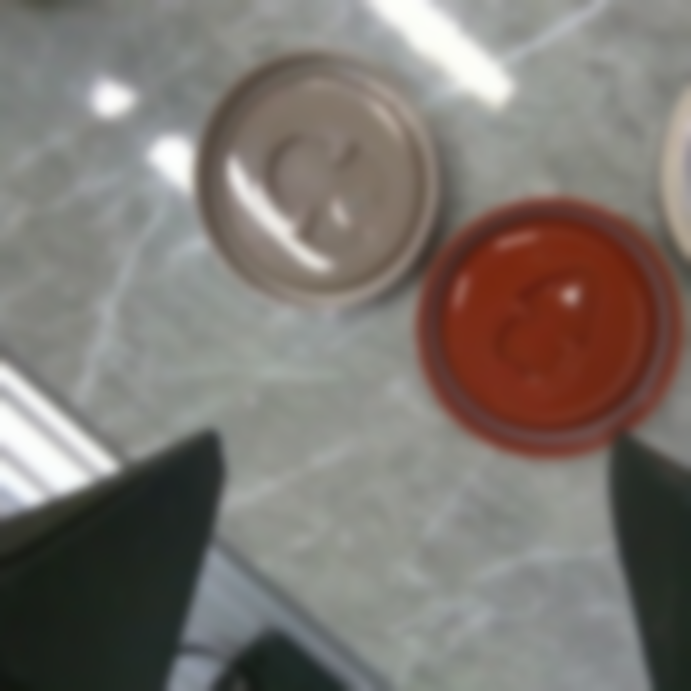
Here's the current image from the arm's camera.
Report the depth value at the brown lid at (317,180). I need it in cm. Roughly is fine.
Around 32 centimetres

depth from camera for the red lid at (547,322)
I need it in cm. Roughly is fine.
Around 31 centimetres

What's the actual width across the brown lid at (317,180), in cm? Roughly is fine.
Around 12 centimetres

